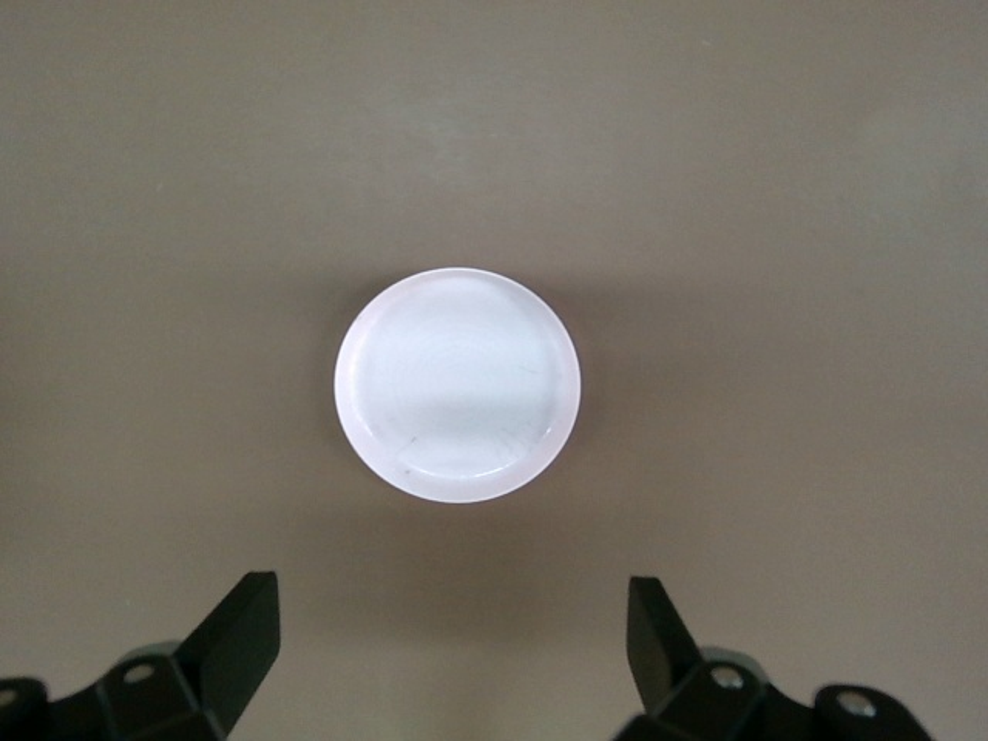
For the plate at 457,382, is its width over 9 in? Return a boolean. false
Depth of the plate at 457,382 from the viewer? About 467 mm.
